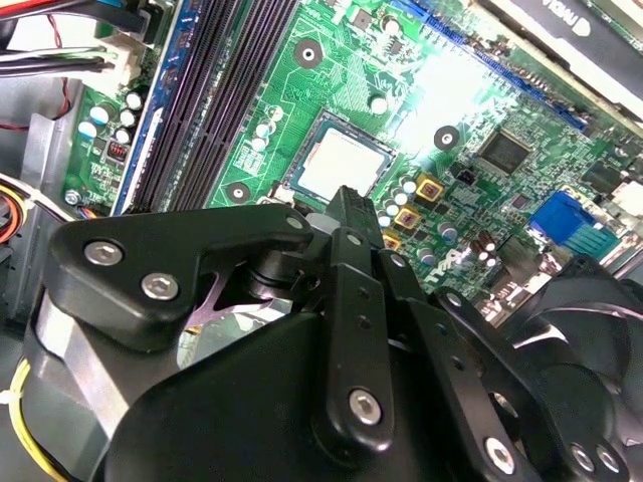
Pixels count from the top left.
- How far into the scene is the spot at (61,79), counting from the camera? Tell me briefly.
- About 0.182 m.
- Check: the spot at (271,398) nearer than 0.05 m to camera?
- No
- More than 0.044 m between the camera and the spot at (197,213)?
- Yes
